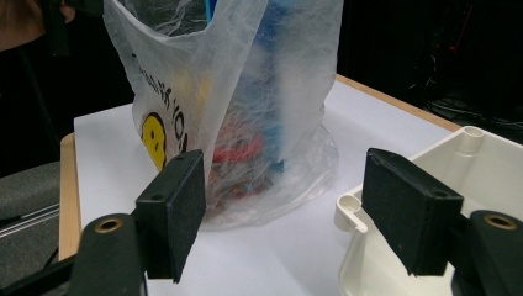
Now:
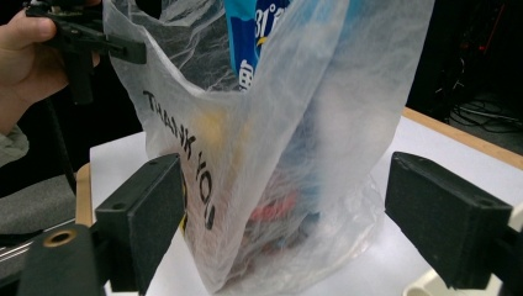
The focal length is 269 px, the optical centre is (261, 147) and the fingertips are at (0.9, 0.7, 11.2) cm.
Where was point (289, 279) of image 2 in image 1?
[254, 213]
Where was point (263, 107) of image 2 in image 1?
[224, 37]
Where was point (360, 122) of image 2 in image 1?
[305, 62]
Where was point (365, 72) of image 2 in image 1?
[304, 16]
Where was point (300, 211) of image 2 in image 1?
[265, 156]
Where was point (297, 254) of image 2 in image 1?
[263, 196]
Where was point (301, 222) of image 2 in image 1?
[266, 168]
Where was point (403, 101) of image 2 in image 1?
[336, 43]
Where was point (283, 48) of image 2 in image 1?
out of view
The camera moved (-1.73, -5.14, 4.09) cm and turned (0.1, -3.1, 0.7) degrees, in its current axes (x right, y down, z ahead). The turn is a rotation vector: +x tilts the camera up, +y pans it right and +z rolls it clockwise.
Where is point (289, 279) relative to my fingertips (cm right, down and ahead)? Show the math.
Same point in image 1: (254, 213)
Lens distortion: small
Without the rotation = (254, 213) rotated by (-0.1, 3.1, -0.7) degrees = (269, 213)
Parallax in y = 213 - 279 = -66 px
Pixels from centre = 213 - 147 = 66 px
Depth = (focal length · move down - pixels from centre · move ahead) / parallax = (269 · (-5.14) - 66 · 4.09) / (-66) = (-1382.66 - 269.94) / (-66) = -1652.6 / (-66) = 25.0 cm
Right of the camera = (x - centre x) · depth / focal length = (289 - 261) · 25.0 / 269 = 2.6 cm
Down from the camera = (y - centre y) · depth / focal length = (279 - 147) · 25.0 / 269 = 12.3 cm
Offset = (right, down, depth) - fingertips = (2.6, 12.3, 25.0) - (0.9, 0.7, 11.2) = (1.7, 11.6, 13.8) cm
Between the fingers? no
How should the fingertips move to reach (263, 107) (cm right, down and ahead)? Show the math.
Same point in image 1: (224, 37)
Lens distortion: small
Without the rotation = (224, 37) rotated by (-0.1, 3.1, -0.7) degrees = (237, 39)
Parallax in y = 39 - 107 = -68 px
Pixels from centre = 39 - 147 = -108 px
Depth = (focal length · move down - pixels from centre · move ahead) / parallax = (269 · (-5.14) - (-108) · 4.09) / (-68) = (-1382.66 - (-441.72)) / (-68) = -940.94 / (-68) = 13.8 cm
Right of the camera = (x - centre x) · depth / focal length = (263 - 261) · 13.8 / 269 = 0.1 cm
Down from the camera = (y - centre y) · depth / focal length = (107 - 147) · 13.8 / 269 = -2.1 cm
Offset = (right, down, depth) - fingertips = (0.1, -2.1, 13.8) - (0.9, 0.7, 11.2) = (-0.8, -2.8, 2.6) cm
Between the fingers? no
